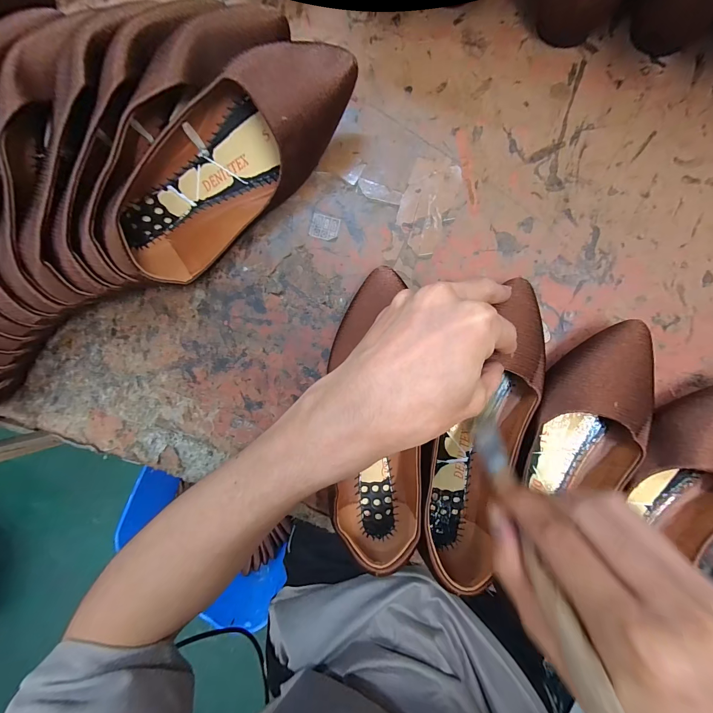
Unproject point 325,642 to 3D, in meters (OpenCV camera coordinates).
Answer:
(-0.032, 0.292, 0.315)

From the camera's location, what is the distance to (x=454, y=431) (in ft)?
0.914

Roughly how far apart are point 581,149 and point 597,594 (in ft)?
1.056

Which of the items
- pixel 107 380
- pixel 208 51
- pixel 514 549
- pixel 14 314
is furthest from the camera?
pixel 107 380

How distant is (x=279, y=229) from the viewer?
29.1cm

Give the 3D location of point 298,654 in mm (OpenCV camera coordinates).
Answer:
(-60, 306, 317)

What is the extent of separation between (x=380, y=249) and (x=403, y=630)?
0.394 meters

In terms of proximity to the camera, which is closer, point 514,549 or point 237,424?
point 514,549

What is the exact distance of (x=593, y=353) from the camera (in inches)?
9.56

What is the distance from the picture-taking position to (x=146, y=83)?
214 mm

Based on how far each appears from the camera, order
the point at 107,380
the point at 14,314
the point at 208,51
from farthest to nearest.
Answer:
1. the point at 107,380
2. the point at 14,314
3. the point at 208,51

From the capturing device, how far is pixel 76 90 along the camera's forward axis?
214 mm

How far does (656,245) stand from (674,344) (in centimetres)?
8.6

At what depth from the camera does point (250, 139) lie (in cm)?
25.9

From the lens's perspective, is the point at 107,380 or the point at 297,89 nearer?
the point at 297,89

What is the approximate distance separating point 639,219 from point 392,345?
0.867 ft

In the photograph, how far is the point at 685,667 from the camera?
12.0 cm

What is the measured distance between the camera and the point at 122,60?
0.212m

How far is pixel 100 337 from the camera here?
310 millimetres

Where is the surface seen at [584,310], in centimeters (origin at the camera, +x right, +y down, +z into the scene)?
(19.8, -4.0, 26.9)

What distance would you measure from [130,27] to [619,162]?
1.265 feet

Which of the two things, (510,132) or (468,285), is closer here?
(468,285)

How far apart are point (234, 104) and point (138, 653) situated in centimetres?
38.7
